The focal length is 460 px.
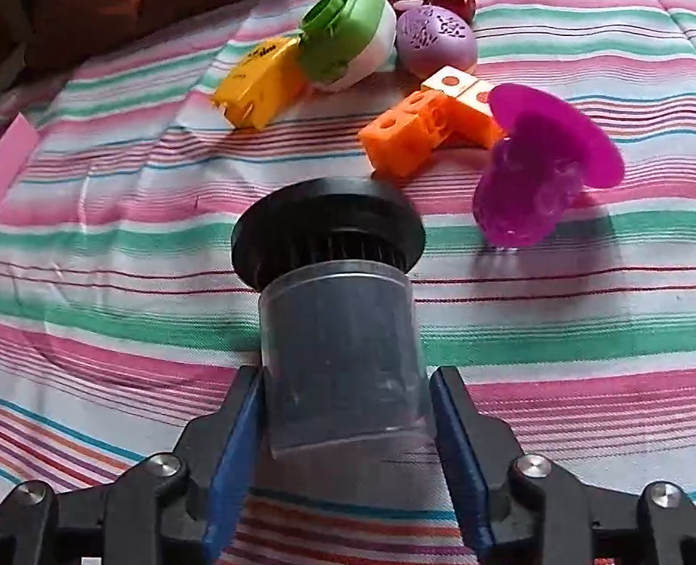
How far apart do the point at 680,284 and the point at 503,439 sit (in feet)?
0.319

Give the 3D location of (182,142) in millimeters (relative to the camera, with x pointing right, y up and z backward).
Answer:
(-95, 79, -245)

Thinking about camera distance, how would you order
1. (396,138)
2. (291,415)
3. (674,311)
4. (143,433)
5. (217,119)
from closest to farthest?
(291,415) → (674,311) → (143,433) → (396,138) → (217,119)

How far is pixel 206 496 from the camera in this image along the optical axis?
2.83 inches

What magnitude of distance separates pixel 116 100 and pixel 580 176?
13.16 inches

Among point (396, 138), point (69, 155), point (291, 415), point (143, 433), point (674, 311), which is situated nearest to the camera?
point (291, 415)

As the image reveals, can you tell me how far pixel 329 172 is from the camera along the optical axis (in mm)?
205

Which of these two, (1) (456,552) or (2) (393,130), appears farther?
(2) (393,130)

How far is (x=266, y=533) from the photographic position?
0.392 feet

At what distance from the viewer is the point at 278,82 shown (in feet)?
0.767

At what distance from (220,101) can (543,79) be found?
17.0 centimetres

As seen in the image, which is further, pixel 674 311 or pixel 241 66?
pixel 241 66

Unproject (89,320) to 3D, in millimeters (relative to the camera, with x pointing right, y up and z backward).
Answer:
(-117, -18, -186)

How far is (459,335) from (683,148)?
13.7cm

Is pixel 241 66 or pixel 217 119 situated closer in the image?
pixel 241 66

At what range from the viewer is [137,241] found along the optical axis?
0.208 meters

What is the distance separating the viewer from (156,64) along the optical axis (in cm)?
33.3

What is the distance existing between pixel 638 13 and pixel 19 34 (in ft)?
5.857

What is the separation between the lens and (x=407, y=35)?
0.218 metres

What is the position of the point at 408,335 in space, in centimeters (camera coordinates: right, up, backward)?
(1.4, -1.3, -11.0)

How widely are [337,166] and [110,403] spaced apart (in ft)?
0.463

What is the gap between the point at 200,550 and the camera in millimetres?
63

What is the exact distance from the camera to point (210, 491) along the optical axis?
7.3 cm
